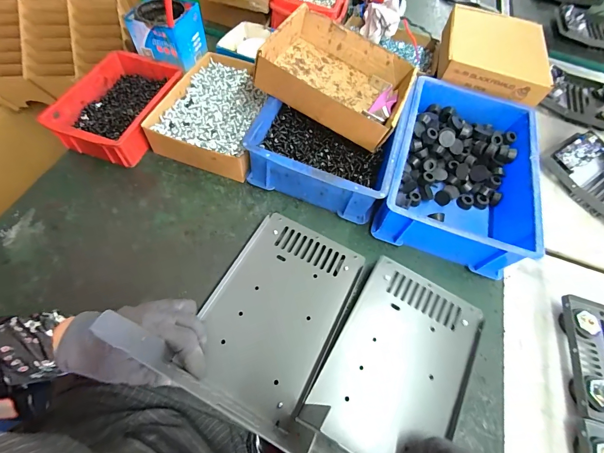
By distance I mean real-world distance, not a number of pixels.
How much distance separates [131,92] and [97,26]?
0.734ft

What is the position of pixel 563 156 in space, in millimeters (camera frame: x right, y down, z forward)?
(485, -130, 565)

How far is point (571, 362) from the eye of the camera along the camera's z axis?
0.40 m

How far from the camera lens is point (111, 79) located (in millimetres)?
530

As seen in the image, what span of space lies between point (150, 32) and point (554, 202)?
31.38 inches

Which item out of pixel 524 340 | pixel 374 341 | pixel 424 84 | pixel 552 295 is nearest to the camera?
pixel 374 341

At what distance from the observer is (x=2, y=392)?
11.95 inches

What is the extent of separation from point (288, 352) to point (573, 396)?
363 millimetres

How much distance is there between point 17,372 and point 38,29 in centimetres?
67.0

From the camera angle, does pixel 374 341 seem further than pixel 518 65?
No

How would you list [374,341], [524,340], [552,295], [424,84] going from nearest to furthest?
[374,341], [524,340], [552,295], [424,84]

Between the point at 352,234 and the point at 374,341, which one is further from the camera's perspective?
the point at 352,234

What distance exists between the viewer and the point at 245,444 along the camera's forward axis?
478 mm

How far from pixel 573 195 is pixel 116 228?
30.18 inches

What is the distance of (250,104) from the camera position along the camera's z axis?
53.1cm

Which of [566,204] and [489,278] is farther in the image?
[566,204]

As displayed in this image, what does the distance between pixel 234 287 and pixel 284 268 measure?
0.07 meters

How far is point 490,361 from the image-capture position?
0.39m

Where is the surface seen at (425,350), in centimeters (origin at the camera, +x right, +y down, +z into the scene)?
(15.1, 15.2, 37.4)

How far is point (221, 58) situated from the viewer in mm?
554

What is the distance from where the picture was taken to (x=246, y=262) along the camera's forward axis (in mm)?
404

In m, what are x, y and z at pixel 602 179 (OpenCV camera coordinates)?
(0.576, -0.090, 0.585)

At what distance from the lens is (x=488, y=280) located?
0.44m
